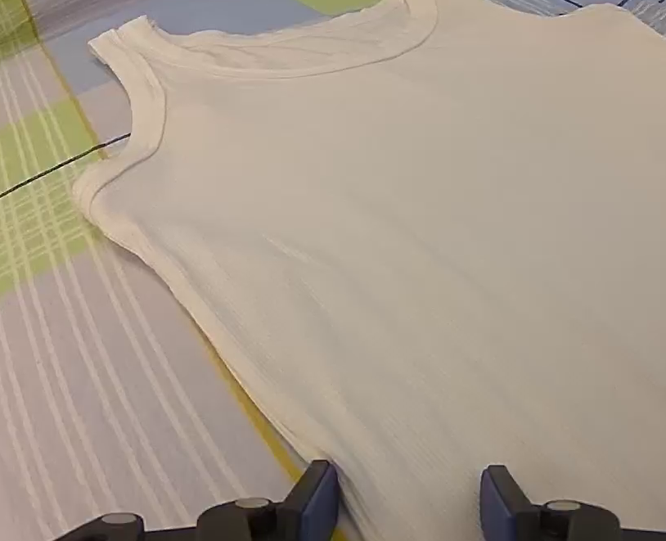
**Question:** Tell me which of the point at <157, 264> and the point at <27, 218> sits nearer to the lens. Tell me briefly.
**Answer:** Going with the point at <157, 264>.

**Question:** Tell me which of the point at <542, 29> and the point at <4, 396> sits nearer to the lens. Tell me briefly.
**Answer:** Going with the point at <4, 396>.

**Question:** Tell me which of the point at <558, 56> and the point at <458, 376> sits nearer to the lens. Tell me briefly.
**Answer:** Going with the point at <458, 376>.

